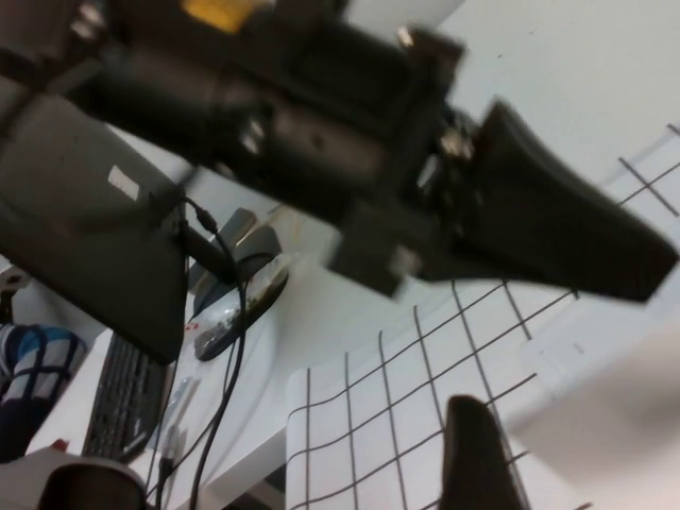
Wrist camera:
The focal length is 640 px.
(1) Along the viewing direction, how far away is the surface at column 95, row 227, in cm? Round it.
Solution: Roughly 70cm
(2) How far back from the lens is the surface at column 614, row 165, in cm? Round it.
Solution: Roughly 48cm
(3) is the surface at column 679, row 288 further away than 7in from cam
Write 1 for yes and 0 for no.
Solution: 1
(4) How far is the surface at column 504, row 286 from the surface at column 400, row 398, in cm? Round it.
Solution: Roughly 12cm
